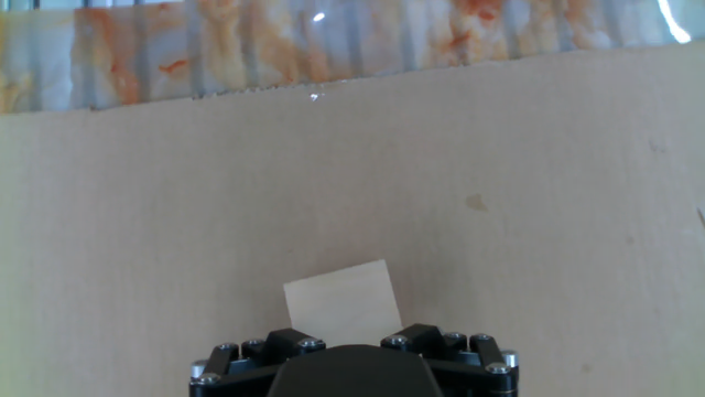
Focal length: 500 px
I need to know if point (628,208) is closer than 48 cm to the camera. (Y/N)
Y

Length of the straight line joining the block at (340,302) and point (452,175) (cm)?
Approx. 13.1 cm

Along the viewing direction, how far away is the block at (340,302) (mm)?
Approx. 284 mm

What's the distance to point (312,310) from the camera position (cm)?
Approx. 28.3 cm

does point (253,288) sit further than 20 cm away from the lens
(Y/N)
Y

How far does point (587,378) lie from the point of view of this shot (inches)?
Approx. 13.3 in

